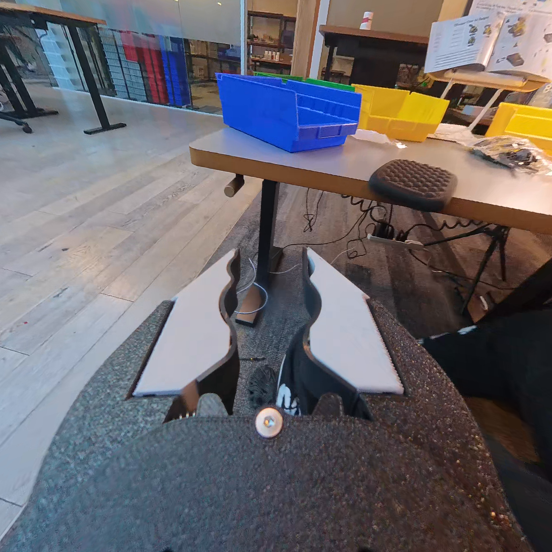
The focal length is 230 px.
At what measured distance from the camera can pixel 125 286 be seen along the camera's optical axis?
104.9cm

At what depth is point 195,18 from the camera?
10.956 ft

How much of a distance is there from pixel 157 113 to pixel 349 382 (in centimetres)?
491.0

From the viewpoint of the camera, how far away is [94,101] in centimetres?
258.1

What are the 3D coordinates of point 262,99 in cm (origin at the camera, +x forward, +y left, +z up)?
(47.0, 2.7, 35.8)

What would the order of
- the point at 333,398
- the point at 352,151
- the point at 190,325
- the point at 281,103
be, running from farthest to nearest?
the point at 352,151 → the point at 281,103 → the point at 190,325 → the point at 333,398

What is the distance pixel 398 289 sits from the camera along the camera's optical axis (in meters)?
1.224

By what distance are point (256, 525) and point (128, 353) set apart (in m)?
0.057

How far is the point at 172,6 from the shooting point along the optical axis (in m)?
3.315

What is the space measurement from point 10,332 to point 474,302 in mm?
1992

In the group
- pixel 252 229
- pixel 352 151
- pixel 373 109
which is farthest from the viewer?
pixel 252 229

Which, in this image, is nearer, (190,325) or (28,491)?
(190,325)

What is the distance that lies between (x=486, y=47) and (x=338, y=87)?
38.4 centimetres

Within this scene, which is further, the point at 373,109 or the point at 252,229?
the point at 252,229

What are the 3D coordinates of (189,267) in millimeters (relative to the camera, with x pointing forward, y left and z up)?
(1180, 439, 43)

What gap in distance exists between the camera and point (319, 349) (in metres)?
0.074

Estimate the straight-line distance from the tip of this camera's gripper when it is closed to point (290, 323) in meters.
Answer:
0.880

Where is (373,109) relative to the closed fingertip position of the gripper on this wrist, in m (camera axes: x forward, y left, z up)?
(0.709, -0.362, 0.604)

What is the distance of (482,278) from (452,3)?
128.5 cm

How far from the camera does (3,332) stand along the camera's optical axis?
0.837m

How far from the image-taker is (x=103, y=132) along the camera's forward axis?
8.950ft

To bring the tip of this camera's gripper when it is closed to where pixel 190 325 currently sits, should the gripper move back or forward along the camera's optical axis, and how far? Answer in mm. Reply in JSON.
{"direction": "back", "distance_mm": 71}

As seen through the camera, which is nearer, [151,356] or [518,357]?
[151,356]

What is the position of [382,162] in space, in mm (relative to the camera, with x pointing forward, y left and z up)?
(497, -229, 243)

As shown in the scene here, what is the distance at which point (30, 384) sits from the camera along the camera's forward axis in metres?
0.724

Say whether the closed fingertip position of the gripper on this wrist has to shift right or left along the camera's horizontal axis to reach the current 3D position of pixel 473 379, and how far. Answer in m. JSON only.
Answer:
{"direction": "right", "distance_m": 0.366}

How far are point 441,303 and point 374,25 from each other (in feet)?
12.351
